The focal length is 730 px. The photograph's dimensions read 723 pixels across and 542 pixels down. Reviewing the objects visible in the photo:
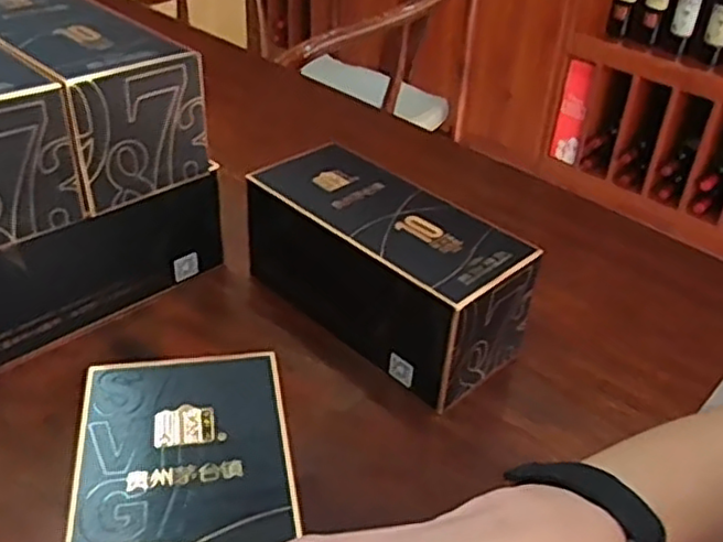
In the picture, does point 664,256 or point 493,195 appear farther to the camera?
point 493,195

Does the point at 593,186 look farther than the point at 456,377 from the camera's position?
Yes

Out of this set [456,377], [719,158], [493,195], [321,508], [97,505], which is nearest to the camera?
[97,505]

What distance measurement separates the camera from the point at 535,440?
47.6cm

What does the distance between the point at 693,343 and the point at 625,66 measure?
7.121 ft

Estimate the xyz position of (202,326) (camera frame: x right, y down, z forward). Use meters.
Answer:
(-0.119, 0.042, 0.551)

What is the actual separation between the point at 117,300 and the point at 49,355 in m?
0.059

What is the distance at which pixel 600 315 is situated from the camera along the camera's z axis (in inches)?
23.36

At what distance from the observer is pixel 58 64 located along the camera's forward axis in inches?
18.38

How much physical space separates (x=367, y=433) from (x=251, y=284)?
0.180m

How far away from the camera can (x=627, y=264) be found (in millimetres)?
649

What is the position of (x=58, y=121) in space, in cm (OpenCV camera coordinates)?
(-18.0, -8.9, 44.3)

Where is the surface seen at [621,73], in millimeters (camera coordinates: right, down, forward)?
(913, -695, 2516)

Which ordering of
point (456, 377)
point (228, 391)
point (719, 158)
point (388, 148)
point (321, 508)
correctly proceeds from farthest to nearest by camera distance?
1. point (719, 158)
2. point (388, 148)
3. point (456, 377)
4. point (321, 508)
5. point (228, 391)

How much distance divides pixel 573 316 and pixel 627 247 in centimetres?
12.1

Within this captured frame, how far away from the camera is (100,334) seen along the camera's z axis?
1.716ft

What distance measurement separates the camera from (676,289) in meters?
0.627

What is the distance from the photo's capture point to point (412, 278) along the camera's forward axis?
1.501 ft

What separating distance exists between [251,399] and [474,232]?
0.688 feet

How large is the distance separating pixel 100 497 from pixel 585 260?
47.5 cm

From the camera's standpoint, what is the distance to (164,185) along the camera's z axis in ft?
1.707

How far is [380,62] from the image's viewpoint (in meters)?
1.884
